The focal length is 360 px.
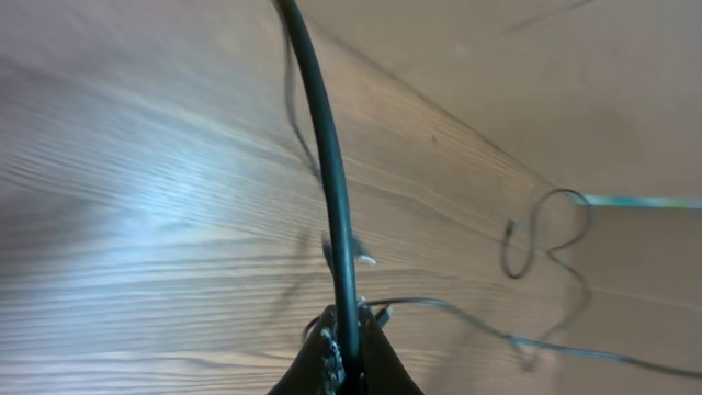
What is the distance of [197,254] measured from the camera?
34.4cm

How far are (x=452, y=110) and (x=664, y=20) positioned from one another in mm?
277

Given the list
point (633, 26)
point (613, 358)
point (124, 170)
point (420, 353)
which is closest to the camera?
point (124, 170)

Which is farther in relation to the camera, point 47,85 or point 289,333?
point 289,333

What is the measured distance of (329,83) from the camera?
44.0 cm

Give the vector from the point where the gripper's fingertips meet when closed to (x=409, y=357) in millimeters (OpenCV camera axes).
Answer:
(88, 207, 442)

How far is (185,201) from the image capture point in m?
0.336

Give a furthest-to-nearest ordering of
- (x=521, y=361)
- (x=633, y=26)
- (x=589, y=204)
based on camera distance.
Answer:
(x=589, y=204)
(x=521, y=361)
(x=633, y=26)

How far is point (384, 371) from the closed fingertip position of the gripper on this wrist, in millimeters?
35

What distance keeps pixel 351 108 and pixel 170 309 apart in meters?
0.307

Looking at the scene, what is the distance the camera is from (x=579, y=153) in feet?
2.097

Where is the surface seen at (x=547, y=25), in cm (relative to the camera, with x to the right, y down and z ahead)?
(19.8, -17.4, 35.7)

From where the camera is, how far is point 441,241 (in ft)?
1.914

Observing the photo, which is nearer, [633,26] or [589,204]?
[633,26]

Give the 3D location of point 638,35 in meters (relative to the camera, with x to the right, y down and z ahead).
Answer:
(0.281, -0.159, 0.346)

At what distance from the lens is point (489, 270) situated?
0.678m

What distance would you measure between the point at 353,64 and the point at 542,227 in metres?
0.616

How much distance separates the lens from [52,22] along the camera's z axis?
0.897 ft

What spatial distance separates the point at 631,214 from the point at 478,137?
0.525 m

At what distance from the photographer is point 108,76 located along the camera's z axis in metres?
0.297

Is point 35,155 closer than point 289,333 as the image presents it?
Yes

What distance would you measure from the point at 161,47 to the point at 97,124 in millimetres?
90

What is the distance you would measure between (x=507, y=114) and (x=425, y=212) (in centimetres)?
19.9

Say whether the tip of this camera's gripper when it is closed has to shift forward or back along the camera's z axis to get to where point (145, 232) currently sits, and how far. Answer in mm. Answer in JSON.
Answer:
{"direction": "forward", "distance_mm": 220}

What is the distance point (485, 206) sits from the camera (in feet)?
2.179

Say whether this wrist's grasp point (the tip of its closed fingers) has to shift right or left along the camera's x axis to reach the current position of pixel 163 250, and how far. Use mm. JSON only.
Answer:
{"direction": "left", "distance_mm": 171}

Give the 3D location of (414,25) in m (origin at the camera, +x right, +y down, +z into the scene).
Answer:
(0.069, -0.192, 0.397)
